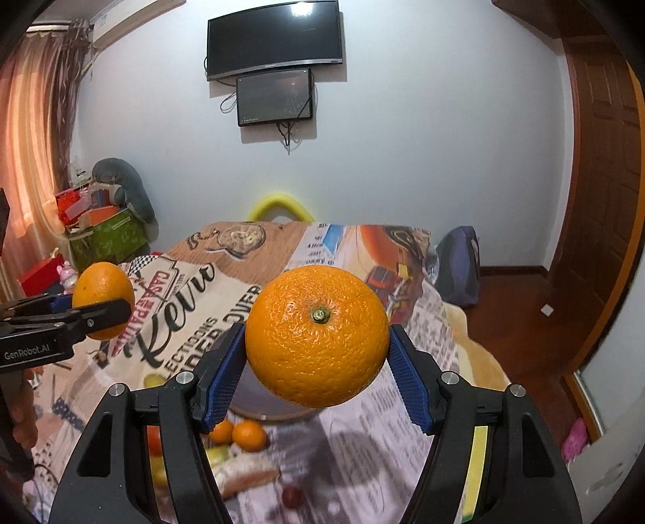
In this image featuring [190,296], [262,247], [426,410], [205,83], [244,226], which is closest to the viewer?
[426,410]

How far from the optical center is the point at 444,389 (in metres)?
0.064

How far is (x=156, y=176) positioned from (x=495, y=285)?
241.6cm

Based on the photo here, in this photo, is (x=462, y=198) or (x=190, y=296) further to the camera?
(x=462, y=198)

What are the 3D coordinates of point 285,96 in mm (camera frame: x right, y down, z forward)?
(-149, -849, 1024)

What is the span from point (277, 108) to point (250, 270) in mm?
947

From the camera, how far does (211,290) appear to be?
1.603 feet

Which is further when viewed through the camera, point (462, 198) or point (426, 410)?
point (462, 198)

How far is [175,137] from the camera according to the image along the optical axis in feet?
3.926

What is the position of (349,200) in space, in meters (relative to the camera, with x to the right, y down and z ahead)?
(0.193, -0.375, 1.354)

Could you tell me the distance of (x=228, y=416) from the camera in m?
0.257

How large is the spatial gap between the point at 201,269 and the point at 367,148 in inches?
42.56

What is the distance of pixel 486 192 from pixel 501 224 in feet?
0.914

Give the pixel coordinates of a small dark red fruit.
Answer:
[290, 496]

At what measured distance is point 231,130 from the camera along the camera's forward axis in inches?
46.72

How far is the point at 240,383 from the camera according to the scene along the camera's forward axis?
29.9 centimetres

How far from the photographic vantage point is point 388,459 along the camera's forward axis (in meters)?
0.203

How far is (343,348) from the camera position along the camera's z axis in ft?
0.283

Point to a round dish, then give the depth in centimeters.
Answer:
(261,407), 25.8 centimeters
